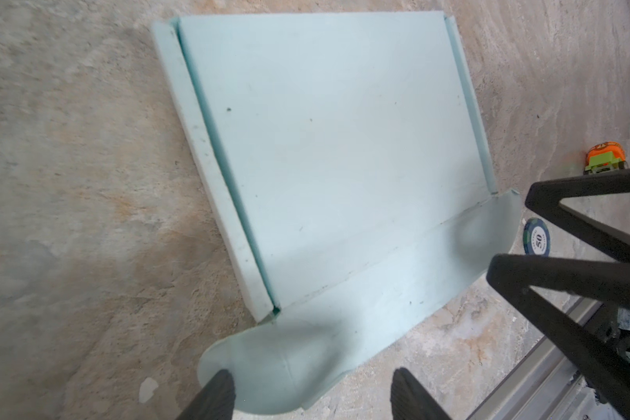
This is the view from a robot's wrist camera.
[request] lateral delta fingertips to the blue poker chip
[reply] right: 21.3 centimeters
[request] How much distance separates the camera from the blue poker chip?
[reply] 24.7 centimeters
